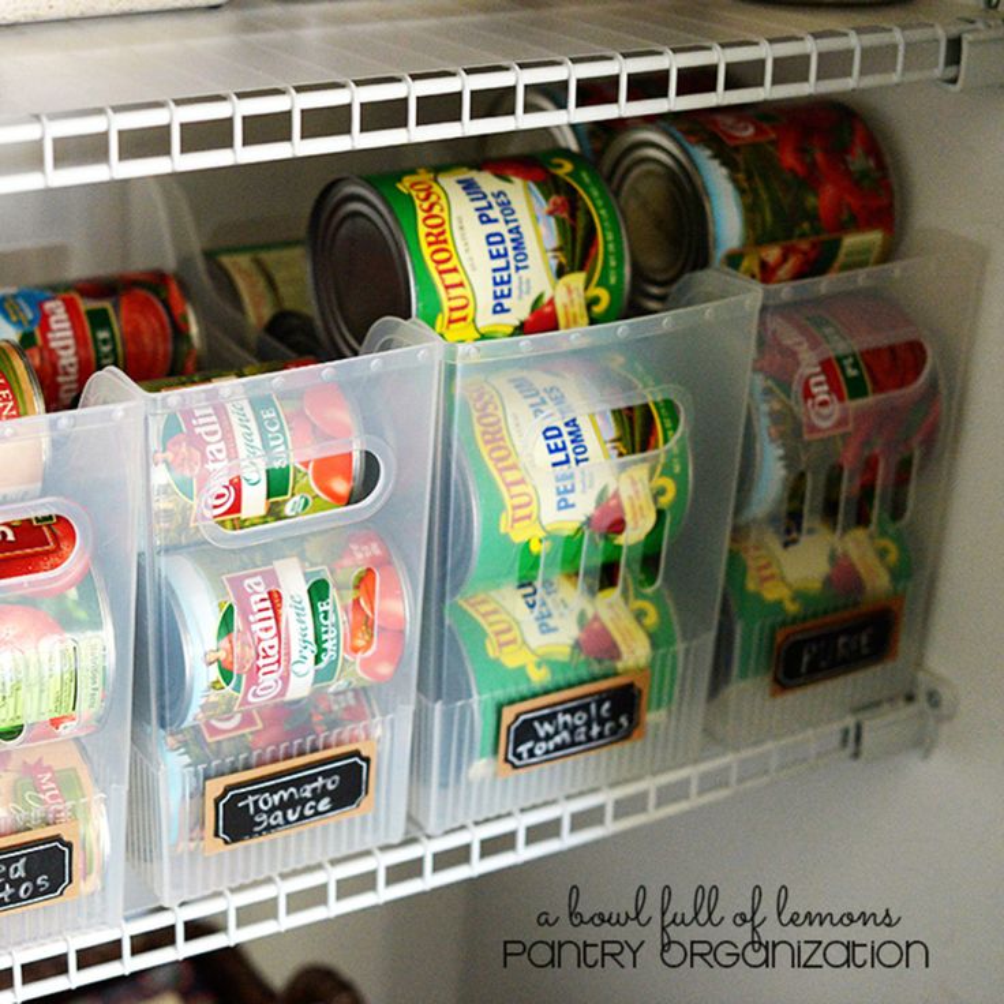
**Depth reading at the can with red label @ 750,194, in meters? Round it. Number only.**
1.2

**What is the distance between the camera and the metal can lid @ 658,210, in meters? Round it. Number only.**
1.3

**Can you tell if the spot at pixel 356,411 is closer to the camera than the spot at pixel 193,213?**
yes

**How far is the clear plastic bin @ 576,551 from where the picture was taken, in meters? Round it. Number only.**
1.2

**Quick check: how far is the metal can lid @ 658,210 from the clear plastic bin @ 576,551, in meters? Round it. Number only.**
0.2

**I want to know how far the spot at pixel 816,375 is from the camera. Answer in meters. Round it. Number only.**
1.2

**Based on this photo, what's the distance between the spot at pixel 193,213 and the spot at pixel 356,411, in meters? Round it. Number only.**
0.3

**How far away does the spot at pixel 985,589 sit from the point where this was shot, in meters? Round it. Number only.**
1.3

